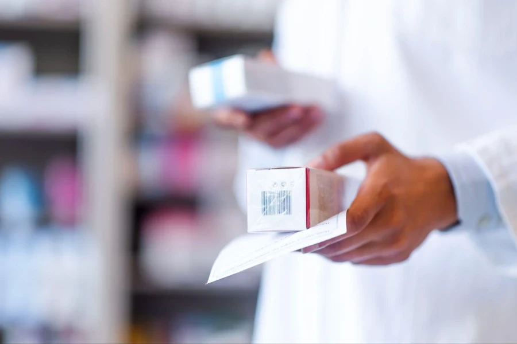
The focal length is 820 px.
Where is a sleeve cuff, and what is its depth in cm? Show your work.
Position in the image: (471, 194)
Edge pixels: (455, 152), (485, 230)
Span in the image = √((485 − 455)² + (230 − 152)²) = 84 px
Actual span ≈ 6.7 cm
Depth = focal length × actual span / span in the image = 820 × 6.7 / 84 = 65.4 cm
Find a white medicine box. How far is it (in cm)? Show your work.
Position in the image: (254, 85)
Edge pixels: (188, 82), (334, 90)
Span in the image = √((334 − 188)² + (90 − 82)²) = 146 px
Actual span ≈ 12.8 cm
Depth = focal length × actual span / span in the image = 820 × 12.8 / 146 = 71.9 cm
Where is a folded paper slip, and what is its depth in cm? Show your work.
Position in the image: (272, 246)
Edge pixels: (212, 266), (346, 222)
Span in the image = √((346 − 212)² + (266 − 222)²) = 141 px
Actual span ≈ 9.0 cm
Depth = focal length × actual span / span in the image = 820 × 9.0 / 141 = 52.3 cm
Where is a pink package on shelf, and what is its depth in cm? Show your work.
Position in the image: (63, 190)
Edge pixels: (61, 157), (66, 225)
Span in the image = √((66 − 61)² + (225 − 157)²) = 68 px
Actual span ≈ 12.7 cm
Depth = focal length × actual span / span in the image = 820 × 12.7 / 68 = 153.1 cm
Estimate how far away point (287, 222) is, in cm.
53.1
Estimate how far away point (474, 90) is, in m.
0.727
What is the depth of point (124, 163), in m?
1.488
